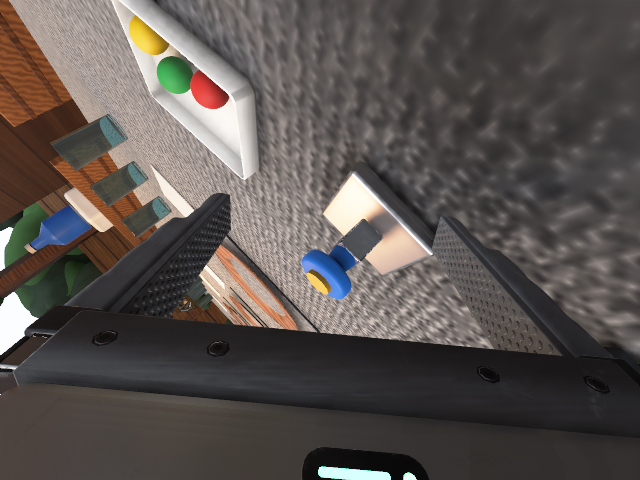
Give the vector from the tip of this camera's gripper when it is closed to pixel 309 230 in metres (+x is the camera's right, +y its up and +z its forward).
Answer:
(-0.022, 0.002, 0.219)

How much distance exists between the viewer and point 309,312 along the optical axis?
29.08 inches

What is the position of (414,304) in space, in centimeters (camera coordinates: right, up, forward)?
(10.2, -7.0, 35.8)

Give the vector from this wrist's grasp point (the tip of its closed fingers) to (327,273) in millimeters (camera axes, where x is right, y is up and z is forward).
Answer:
(-3, -35, 37)

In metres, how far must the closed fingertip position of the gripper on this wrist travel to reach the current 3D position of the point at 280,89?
0.136

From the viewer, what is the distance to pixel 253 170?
39.1 cm

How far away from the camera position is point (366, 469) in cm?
5.0

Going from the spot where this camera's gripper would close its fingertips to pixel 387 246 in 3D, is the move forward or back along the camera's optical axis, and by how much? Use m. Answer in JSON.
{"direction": "forward", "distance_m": 0.074}

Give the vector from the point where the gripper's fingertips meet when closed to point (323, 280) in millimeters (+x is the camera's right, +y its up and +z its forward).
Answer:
(-6, -42, 44)

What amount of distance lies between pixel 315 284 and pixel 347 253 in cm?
3.6

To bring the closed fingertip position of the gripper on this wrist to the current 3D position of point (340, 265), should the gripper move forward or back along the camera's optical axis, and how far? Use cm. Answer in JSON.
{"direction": "forward", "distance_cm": 5.3}

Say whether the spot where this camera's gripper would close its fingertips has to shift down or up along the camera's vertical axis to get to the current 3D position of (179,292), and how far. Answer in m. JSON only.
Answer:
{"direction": "down", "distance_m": 0.032}

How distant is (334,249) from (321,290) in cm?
3.5

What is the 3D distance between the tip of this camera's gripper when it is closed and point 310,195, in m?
0.158

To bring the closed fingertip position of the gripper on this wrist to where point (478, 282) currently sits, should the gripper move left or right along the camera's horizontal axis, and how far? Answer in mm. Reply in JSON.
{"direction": "right", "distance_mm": 63}

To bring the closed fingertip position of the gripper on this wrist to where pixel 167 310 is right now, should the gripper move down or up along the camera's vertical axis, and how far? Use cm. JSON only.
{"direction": "down", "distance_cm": 3.8}

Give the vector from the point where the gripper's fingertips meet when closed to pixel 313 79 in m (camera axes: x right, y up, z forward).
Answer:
(-0.013, 0.104, 0.029)

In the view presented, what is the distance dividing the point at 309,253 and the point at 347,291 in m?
0.042

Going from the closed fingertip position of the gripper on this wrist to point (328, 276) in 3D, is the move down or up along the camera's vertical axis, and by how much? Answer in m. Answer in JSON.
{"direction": "down", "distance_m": 0.038}

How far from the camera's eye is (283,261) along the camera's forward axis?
2.005 feet
